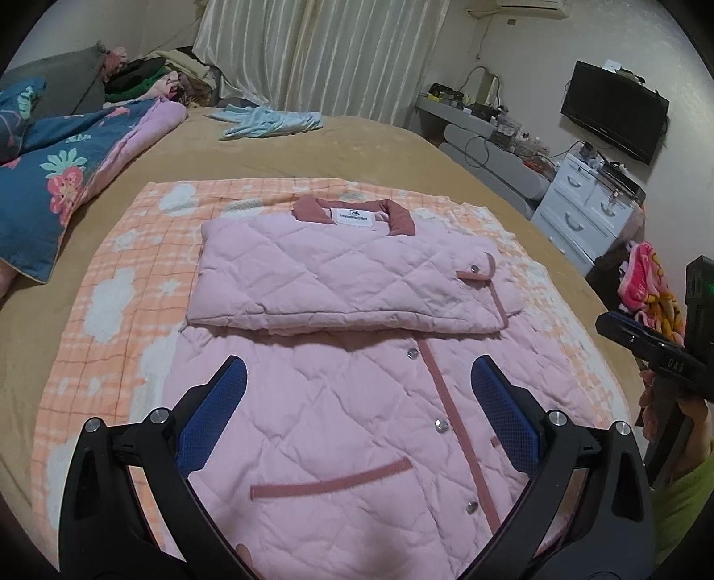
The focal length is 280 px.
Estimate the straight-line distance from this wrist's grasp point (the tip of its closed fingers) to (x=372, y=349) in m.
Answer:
0.184

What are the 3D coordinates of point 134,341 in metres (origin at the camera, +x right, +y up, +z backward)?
(-0.276, -0.071, -0.253)

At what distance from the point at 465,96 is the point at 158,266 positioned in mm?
3002

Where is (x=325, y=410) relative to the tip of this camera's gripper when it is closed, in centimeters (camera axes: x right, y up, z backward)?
(-2.9, -8.4, -10.8)

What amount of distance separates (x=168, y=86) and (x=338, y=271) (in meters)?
1.868

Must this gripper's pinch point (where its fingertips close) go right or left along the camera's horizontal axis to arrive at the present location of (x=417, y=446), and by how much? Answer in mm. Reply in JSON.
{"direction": "right", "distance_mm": 58}

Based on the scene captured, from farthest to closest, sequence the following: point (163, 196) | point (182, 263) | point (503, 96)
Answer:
point (503, 96) > point (163, 196) > point (182, 263)

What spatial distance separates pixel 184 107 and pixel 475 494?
1.632 metres

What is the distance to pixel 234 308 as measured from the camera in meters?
0.267

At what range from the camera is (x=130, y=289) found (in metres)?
0.307

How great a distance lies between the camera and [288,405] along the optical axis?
23.4cm

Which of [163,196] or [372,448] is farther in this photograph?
[163,196]

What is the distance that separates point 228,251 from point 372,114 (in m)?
2.696

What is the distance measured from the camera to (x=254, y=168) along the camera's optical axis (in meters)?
0.661

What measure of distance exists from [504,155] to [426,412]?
6.200 feet

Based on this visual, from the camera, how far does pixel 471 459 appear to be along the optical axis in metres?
0.220

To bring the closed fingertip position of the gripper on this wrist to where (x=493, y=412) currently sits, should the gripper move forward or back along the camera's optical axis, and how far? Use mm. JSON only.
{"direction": "back", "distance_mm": 46}

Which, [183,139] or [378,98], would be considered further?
[378,98]

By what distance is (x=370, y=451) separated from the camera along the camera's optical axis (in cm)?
21.4

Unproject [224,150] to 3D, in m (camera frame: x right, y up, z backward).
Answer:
(-0.424, 0.430, -0.732)

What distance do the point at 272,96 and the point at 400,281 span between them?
2.542 metres

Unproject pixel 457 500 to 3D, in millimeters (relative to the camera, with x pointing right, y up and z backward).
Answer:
(95, -204, -186)

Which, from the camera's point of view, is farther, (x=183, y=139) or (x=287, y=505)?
(x=183, y=139)

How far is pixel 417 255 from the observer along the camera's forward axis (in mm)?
375

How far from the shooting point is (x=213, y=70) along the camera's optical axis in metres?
1.554

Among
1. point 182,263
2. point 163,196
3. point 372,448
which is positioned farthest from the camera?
point 163,196

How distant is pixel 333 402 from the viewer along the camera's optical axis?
247 mm
